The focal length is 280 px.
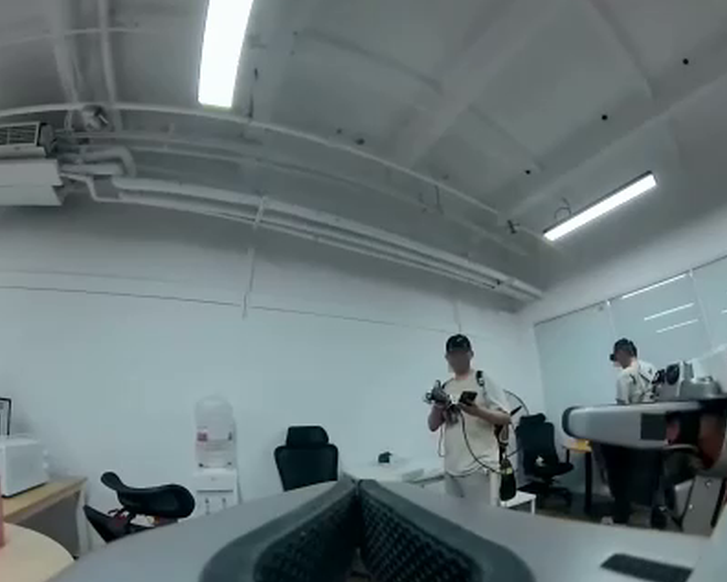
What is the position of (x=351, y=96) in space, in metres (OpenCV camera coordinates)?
(-0.090, -1.736, 2.305)

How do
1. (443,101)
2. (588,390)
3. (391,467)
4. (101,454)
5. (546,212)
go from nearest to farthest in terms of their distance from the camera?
(101,454) < (391,467) < (443,101) < (588,390) < (546,212)

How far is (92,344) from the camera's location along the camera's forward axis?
4.957ft

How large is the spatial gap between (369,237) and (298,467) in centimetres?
199.2

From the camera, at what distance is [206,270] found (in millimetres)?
2180

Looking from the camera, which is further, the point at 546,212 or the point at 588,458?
the point at 546,212

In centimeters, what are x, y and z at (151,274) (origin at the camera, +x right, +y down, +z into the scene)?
(-171.4, -20.3, 195.0)

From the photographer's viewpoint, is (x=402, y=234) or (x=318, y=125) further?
(x=402, y=234)

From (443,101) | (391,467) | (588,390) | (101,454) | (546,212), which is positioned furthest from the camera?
(546,212)

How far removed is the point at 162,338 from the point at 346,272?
1.768m

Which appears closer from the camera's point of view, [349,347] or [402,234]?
[349,347]

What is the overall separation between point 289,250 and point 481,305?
103.79 inches

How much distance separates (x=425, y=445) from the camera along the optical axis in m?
2.381

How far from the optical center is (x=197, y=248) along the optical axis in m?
2.228

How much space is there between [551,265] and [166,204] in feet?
14.985

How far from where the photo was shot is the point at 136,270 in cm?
190.3

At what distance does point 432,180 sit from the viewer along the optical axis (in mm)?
2178

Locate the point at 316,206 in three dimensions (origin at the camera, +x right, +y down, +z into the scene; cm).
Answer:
(-46.5, -86.5, 281.1)

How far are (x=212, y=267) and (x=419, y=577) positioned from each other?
2.543 metres

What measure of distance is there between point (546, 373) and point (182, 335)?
431.7 centimetres

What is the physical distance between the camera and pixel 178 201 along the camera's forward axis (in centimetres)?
185.0

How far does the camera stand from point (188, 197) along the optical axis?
1894mm

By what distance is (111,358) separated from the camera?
1536 mm
